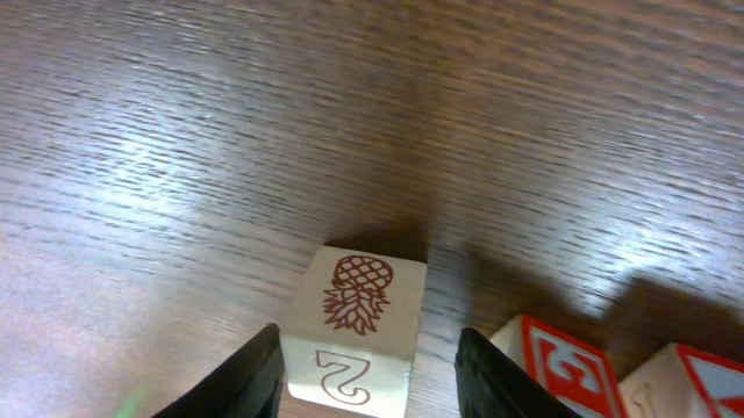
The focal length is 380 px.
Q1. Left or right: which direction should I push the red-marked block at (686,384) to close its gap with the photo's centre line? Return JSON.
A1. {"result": "left"}

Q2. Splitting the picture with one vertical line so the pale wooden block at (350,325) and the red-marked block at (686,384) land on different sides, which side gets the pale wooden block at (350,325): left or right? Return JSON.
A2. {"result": "left"}

